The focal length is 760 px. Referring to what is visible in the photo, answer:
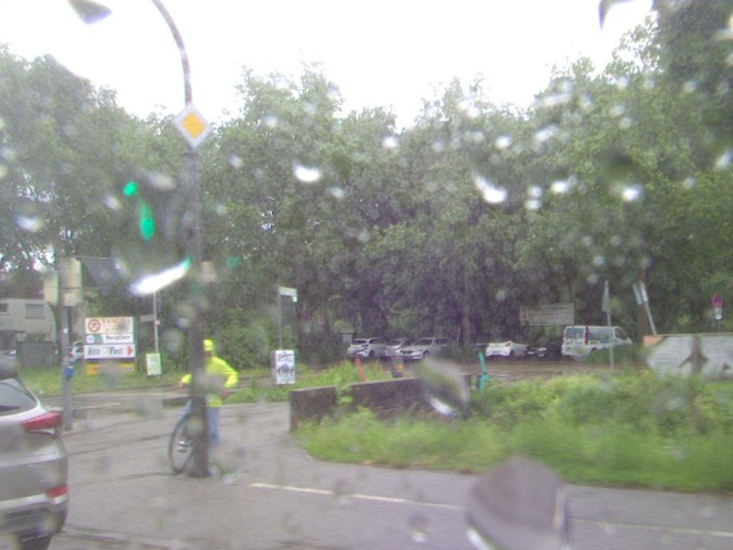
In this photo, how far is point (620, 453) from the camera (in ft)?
26.4

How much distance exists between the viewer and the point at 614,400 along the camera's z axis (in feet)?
47.5

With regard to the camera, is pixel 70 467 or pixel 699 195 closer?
pixel 70 467

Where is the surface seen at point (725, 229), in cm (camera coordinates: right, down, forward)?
(1621, -199, 3364)

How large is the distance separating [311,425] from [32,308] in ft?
239

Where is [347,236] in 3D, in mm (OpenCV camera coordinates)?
(-1121, -2259, 49055)

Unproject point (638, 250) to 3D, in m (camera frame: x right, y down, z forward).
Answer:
(16.22, -1.43, 44.68)

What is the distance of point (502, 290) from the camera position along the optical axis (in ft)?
166

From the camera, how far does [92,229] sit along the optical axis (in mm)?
45137

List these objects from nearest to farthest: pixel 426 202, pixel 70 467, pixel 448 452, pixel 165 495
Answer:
pixel 70 467
pixel 165 495
pixel 448 452
pixel 426 202

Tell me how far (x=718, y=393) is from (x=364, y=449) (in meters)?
7.44

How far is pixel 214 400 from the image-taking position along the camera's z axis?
10.2 m

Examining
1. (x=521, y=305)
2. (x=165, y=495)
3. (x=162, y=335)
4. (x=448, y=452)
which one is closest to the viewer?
(x=165, y=495)

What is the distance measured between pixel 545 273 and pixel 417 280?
39.4ft

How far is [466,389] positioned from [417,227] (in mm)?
30649

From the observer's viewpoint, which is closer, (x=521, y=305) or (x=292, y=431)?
(x=292, y=431)

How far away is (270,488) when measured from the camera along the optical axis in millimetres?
8328

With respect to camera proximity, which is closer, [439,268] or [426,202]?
[439,268]

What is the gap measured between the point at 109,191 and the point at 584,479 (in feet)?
139

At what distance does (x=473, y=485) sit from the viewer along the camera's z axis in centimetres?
797

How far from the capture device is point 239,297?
1669 inches

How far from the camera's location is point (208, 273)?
948 centimetres

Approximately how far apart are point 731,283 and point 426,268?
1832 centimetres
